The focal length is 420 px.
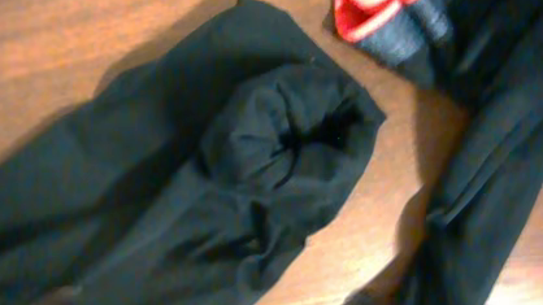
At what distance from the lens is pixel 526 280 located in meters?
0.381

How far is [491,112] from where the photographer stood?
34.4 centimetres

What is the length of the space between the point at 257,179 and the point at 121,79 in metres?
0.153

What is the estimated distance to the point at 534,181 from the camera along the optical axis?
14.11 inches

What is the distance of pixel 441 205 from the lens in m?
0.363

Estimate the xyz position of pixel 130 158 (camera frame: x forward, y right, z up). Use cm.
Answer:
(34.9, -12.1, -0.5)

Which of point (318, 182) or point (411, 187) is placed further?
point (411, 187)

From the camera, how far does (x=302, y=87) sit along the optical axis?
338 millimetres

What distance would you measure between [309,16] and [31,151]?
10.72 inches

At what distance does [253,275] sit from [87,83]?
218mm

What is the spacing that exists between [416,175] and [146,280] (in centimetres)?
24.5

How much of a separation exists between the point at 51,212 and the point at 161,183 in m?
0.099

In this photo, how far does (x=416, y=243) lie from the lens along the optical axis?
0.373 m

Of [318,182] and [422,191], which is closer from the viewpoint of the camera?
[318,182]

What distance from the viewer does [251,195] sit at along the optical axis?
0.336 metres

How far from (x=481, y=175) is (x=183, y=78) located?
0.832 feet

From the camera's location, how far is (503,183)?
357 millimetres

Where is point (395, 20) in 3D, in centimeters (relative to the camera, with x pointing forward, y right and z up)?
(35.7, 9.8, 10.7)

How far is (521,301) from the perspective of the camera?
14.91 inches

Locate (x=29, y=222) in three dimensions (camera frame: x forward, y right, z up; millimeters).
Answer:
(334, -206, -60)
